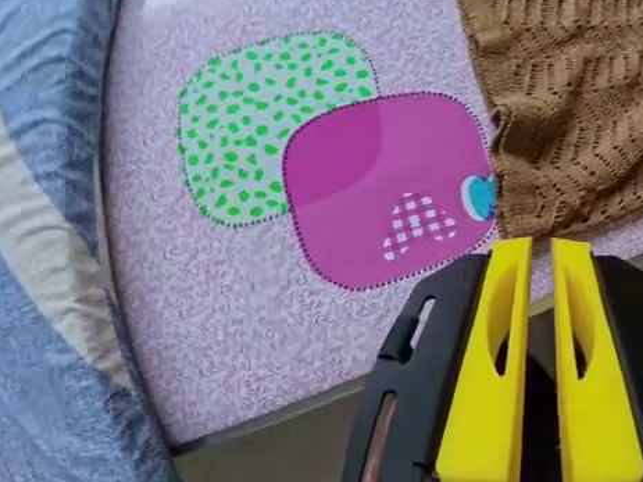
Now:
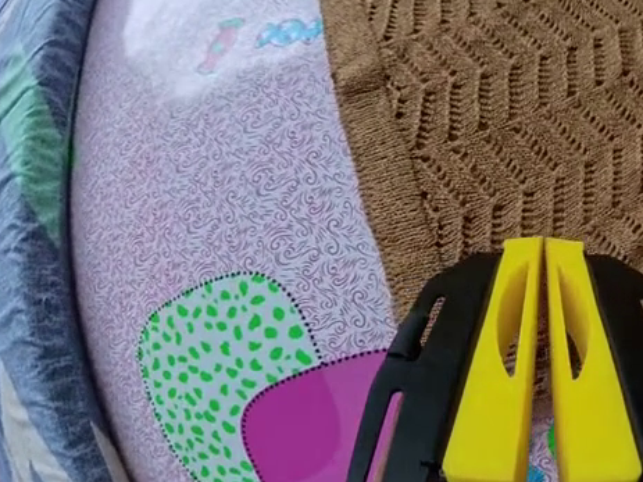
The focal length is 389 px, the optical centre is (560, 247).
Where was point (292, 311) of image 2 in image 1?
[362, 60]
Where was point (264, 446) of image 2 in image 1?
[301, 167]
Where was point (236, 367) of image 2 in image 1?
[298, 97]
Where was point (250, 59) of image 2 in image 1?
out of view
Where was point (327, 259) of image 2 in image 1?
[397, 33]
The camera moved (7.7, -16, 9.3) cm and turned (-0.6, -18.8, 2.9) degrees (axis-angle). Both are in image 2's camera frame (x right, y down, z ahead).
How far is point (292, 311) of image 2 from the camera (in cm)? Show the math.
Match in image 1: (362, 60)
Lens distortion: too large to triangulate
Depth by eye: about 17.2 cm
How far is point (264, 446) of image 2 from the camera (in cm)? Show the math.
Match in image 1: (301, 167)
Lens distortion: too large to triangulate
Depth by eye: about 16.3 cm
